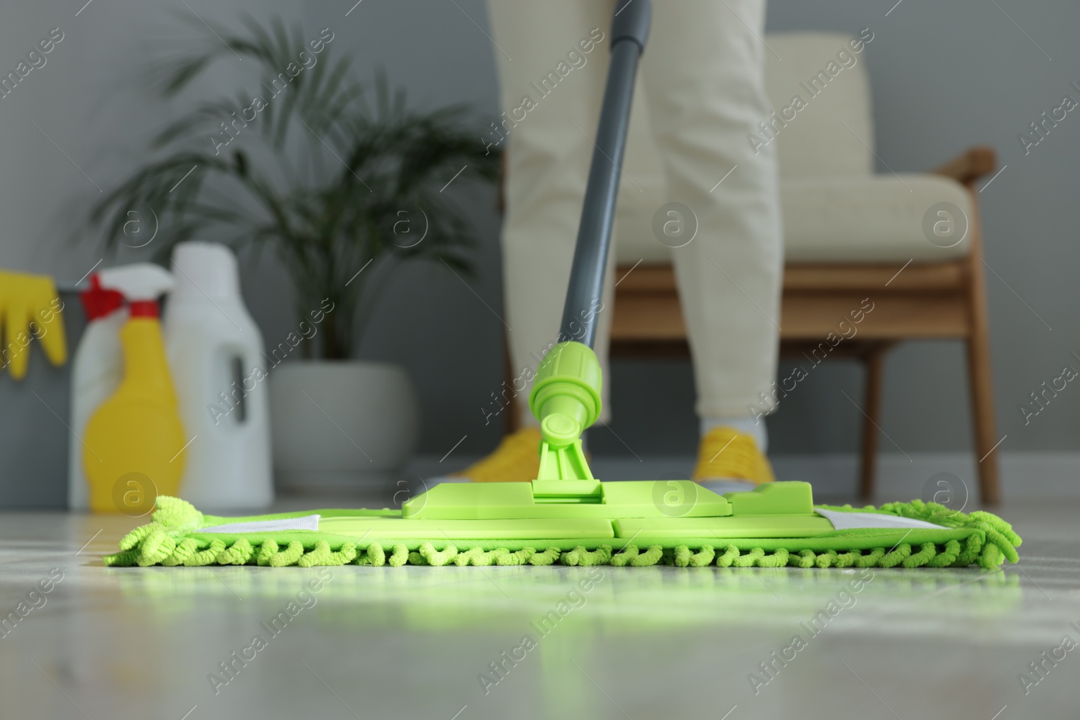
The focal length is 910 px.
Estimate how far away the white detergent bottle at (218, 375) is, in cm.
124.6
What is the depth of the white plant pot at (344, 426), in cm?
161.5
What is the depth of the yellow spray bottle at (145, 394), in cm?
118.2
